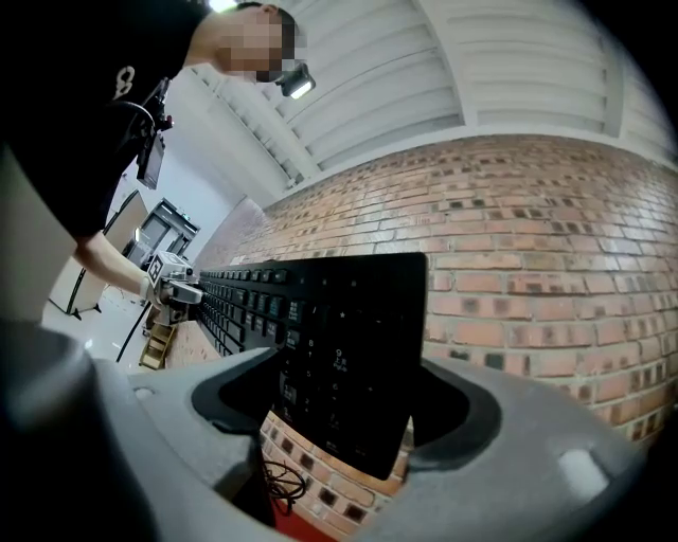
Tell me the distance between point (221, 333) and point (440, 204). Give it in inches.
27

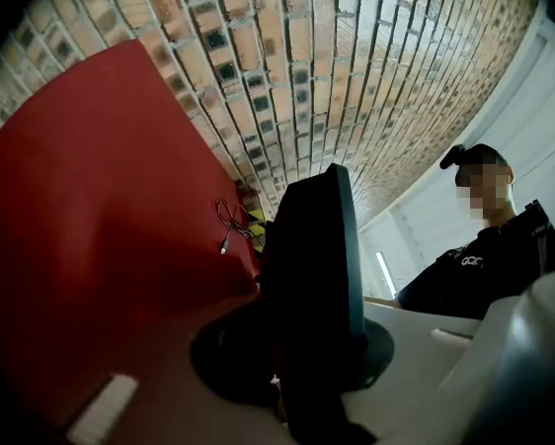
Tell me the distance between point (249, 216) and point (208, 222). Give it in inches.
14

